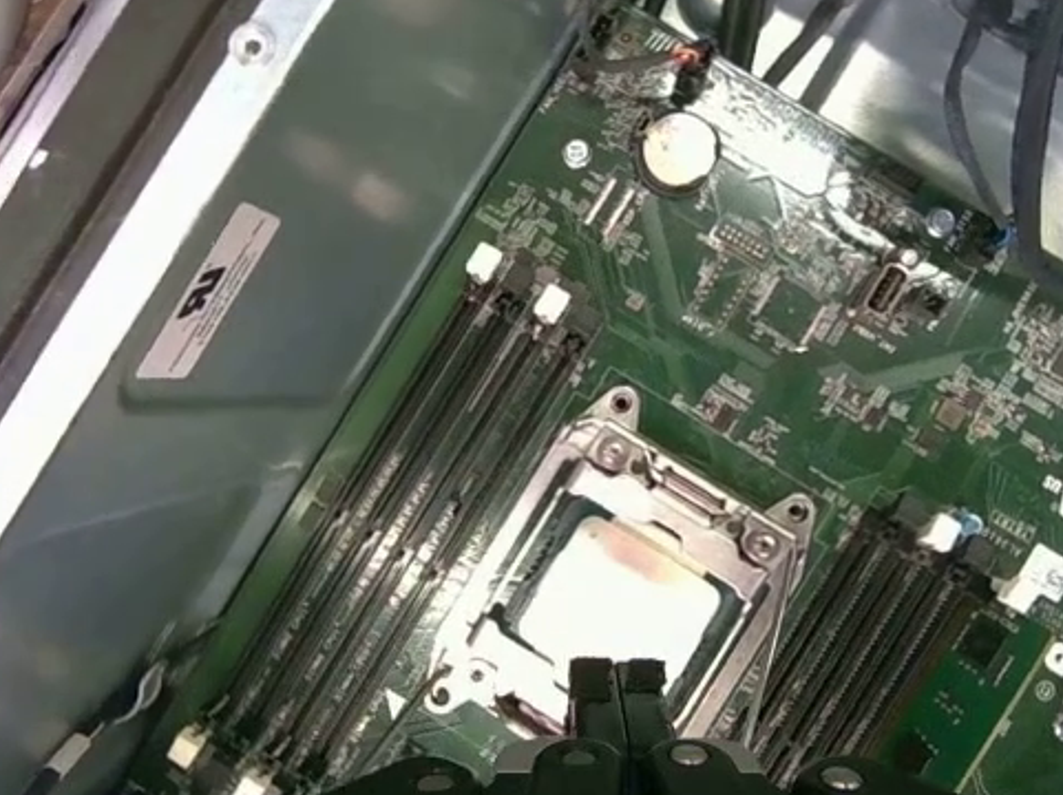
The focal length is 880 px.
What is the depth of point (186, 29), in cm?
9.2
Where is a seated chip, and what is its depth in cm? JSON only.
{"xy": [619, 559], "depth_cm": 23.0}
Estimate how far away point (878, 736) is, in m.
0.230
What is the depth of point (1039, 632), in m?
0.205
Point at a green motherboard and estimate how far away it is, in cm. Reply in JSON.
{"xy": [1033, 533], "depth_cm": 23.6}
